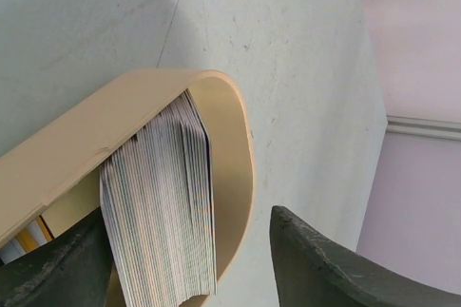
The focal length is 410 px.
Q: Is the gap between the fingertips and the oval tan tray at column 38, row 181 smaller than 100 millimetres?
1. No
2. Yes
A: 2. Yes
